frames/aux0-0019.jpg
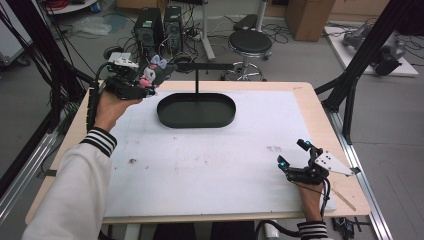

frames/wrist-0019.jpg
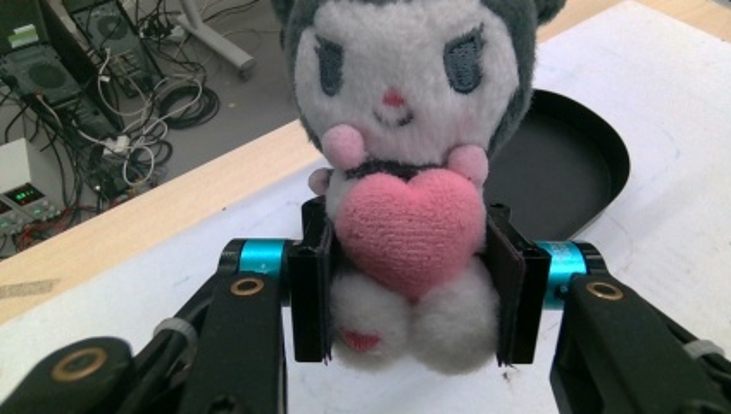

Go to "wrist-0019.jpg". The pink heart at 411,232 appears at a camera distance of six centimetres.
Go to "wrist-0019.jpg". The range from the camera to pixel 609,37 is forty-six centimetres.
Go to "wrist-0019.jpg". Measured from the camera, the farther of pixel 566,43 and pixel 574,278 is pixel 566,43.
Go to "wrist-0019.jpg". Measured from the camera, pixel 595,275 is eight centimetres away.
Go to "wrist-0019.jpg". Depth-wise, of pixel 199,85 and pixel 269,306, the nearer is pixel 269,306.
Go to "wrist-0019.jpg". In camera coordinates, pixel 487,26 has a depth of six centimetres.
